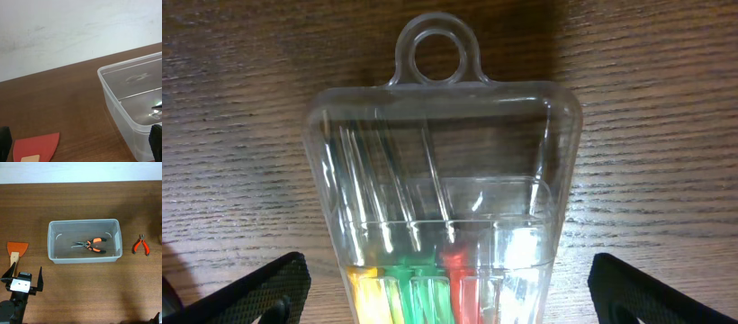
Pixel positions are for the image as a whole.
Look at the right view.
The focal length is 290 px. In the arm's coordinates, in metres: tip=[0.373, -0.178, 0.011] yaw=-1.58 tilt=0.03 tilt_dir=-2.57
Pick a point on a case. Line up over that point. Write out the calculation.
Case: pixel (442, 154)
Going straight down, the gripper lands at: (446, 254)
Gap right in the image: about -0.001 m
Gap up in the image: about 0.034 m
Image right, in the arm's axes = (cos(yaw), sin(yaw)) = (cos(-1.58), sin(-1.58)) = (-0.009, -1.000)
Image up, in the arm's axes = (-sin(yaw), cos(yaw)) = (1.000, -0.009)
Move = gap right * image right + gap up * image up = -0.001 * (-0.009, -1.000) + 0.034 * (1.000, -0.009) = (0.034, 0.001) m
Target = tip + move = (0.373, -0.178) + (0.034, 0.001) = (0.407, -0.177) m
Distance to move = sqrt(0.034^2 + 0.001^2) = 0.034 m
Lined up already (within 0.02 m)? 0.034 >= 0.02, so no
